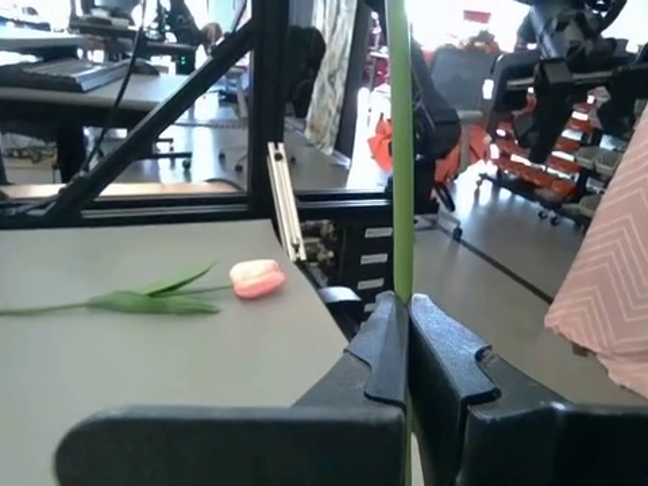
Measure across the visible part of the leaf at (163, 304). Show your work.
Physical size ≈ 9.9 cm
Edge pixels: (89, 300), (216, 307)
Size in the image = sqrt((216 - 89)^2 + (307 - 300)^2) = 127 px
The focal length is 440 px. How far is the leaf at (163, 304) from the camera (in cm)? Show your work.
Distance = focal length * physical size / size in the image = 440 * 9.9 / 127 = 34.3 cm
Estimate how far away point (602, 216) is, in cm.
182.9
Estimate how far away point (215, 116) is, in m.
3.619
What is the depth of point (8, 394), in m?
0.265
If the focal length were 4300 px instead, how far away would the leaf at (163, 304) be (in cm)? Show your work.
Distance = focal length * physical size / size in the image = 4300 * 9.9 / 127 = 335.2 cm
